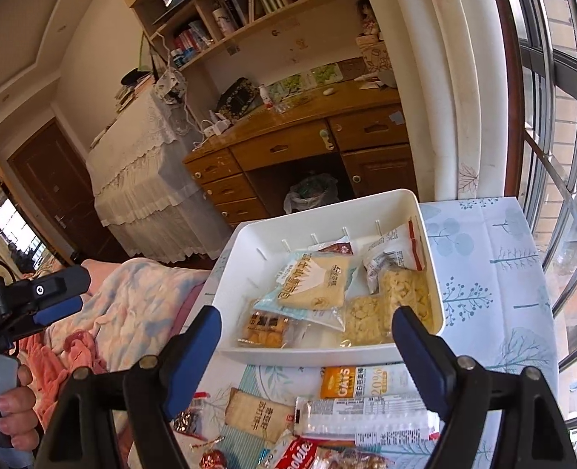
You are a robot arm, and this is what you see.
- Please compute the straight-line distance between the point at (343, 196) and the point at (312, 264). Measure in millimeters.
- Estimated: 1140 mm.
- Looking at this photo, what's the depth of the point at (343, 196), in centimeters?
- I'd estimate 148.5 cm.
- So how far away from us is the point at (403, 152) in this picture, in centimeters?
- That's 87.0 cm.
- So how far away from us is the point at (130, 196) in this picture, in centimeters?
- Estimated at 160.3 cm.
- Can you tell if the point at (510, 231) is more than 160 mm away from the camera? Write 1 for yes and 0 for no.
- 1
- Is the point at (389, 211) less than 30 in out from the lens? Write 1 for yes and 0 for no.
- 1
